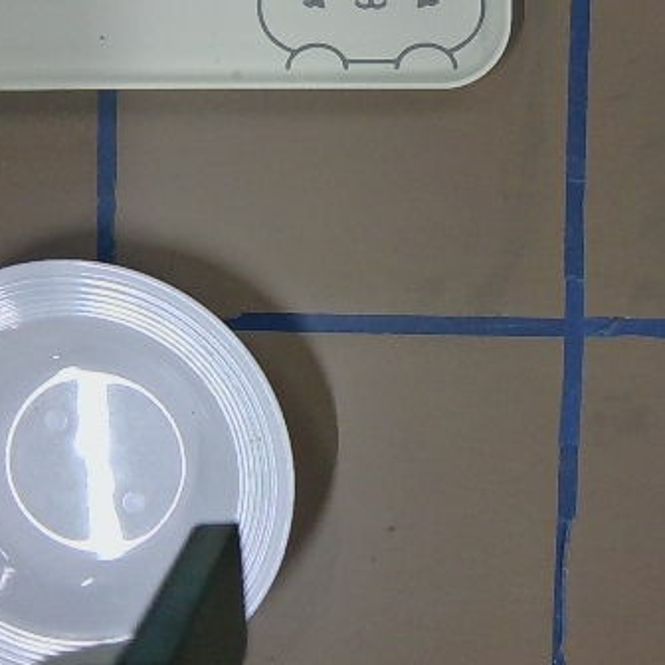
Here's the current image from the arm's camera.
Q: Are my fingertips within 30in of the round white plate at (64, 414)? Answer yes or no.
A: Yes
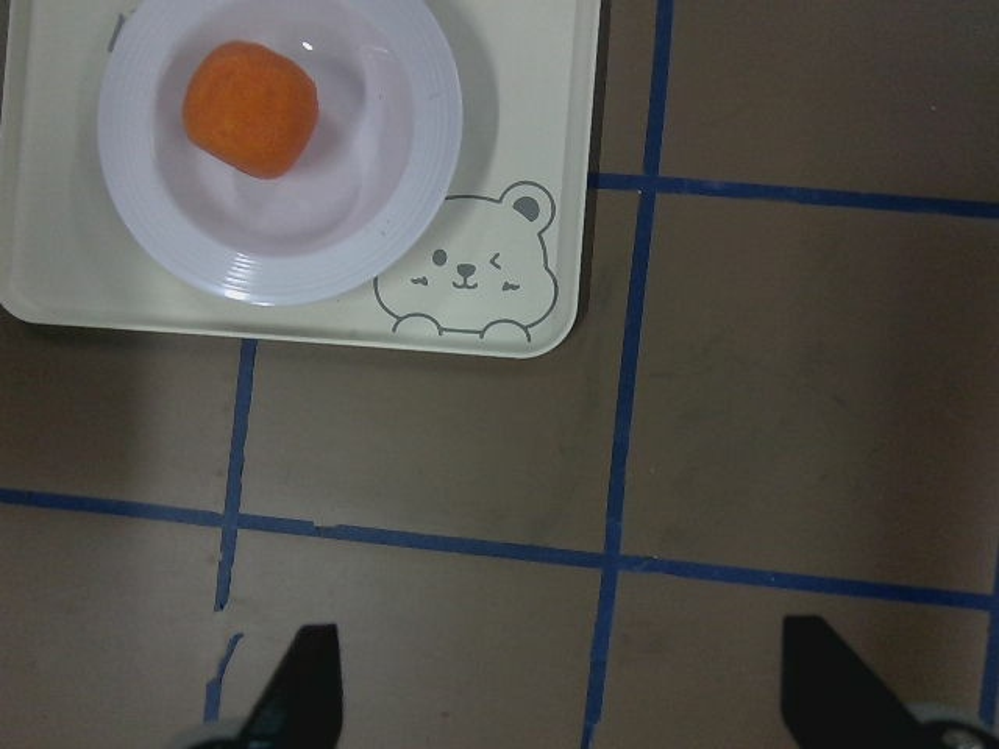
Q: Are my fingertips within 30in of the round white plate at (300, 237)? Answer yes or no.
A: Yes
